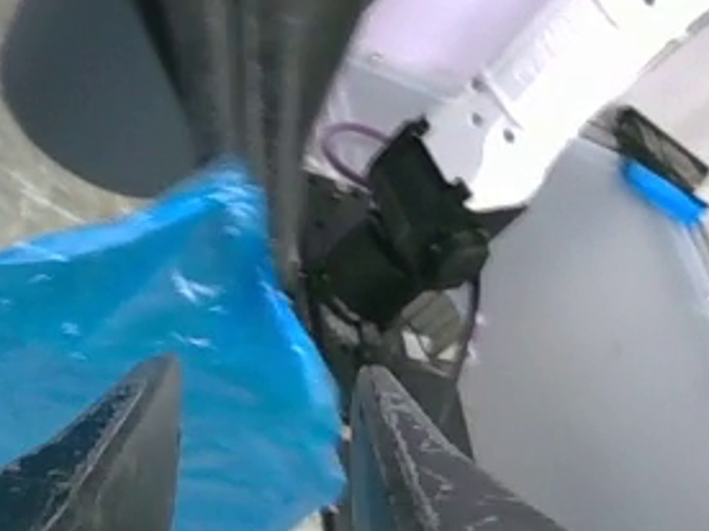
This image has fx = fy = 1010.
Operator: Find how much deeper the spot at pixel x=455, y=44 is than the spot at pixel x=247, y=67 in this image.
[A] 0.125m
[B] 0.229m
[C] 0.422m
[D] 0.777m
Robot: D
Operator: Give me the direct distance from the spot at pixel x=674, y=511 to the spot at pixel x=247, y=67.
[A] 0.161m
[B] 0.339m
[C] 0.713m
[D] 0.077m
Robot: C
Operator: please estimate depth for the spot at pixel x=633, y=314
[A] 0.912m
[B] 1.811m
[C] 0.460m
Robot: A
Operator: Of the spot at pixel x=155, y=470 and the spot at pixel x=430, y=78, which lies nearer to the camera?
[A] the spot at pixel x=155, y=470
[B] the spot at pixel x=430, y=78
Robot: A
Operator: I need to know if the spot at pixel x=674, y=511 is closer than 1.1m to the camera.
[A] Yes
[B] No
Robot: A
